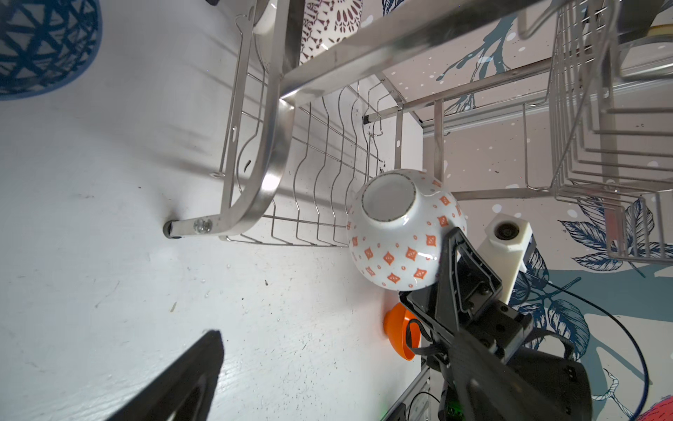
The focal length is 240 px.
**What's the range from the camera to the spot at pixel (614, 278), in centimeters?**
53.0cm

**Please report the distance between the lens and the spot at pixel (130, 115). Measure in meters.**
0.192m

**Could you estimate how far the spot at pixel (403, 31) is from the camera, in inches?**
3.2in

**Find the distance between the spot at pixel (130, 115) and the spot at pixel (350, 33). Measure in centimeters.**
18.8cm

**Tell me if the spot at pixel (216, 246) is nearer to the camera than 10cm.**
no

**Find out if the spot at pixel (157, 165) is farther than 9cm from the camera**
yes

